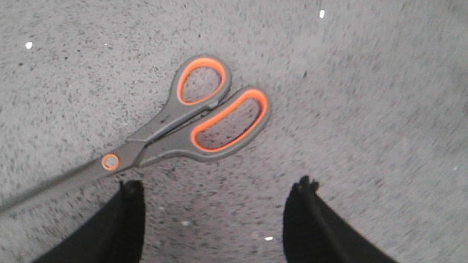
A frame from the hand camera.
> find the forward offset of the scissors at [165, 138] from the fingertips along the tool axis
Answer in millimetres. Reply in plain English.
Along the tool axis, the scissors at [165, 138] sits beyond the tool tip by 142 mm.
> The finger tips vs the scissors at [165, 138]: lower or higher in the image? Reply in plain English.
The finger tips are lower in the image.
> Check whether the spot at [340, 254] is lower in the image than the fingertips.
Yes.
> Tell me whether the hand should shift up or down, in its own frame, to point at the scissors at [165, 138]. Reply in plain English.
In the gripper frame, the vertical direction toward the scissors at [165, 138] is down.
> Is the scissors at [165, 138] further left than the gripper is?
yes
